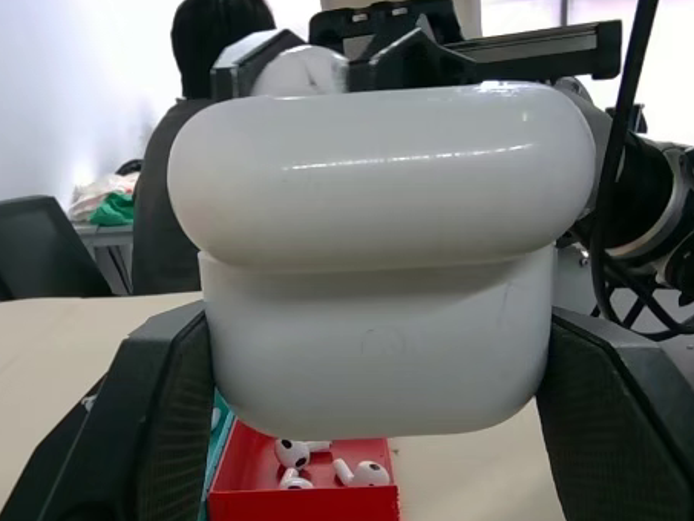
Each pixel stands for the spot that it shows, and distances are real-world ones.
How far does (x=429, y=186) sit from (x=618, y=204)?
23.7cm

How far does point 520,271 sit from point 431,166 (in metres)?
0.020

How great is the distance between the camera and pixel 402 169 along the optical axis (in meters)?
0.074

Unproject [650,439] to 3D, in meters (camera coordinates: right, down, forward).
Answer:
(0.032, 0.019, 0.063)

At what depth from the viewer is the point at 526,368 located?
0.086 metres

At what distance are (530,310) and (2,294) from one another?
1.002 m

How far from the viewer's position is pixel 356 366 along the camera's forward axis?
8.5 centimetres

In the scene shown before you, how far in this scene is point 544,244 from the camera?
0.265 feet

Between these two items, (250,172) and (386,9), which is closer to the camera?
(250,172)

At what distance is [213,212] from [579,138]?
4.8 centimetres

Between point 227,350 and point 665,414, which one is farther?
point 227,350

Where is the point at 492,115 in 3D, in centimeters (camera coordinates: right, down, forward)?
(1.8, -1.8, 7.7)

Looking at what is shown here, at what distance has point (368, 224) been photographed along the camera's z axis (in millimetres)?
75

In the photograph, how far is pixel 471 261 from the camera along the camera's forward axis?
0.263 ft

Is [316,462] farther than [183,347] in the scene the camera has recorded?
Yes

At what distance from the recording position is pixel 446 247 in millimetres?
78

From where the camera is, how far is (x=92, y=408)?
2.60 inches

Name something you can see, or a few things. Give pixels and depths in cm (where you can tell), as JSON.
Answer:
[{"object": "white case", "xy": [377, 281], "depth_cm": 8.4}, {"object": "person", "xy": [201, 58]}]
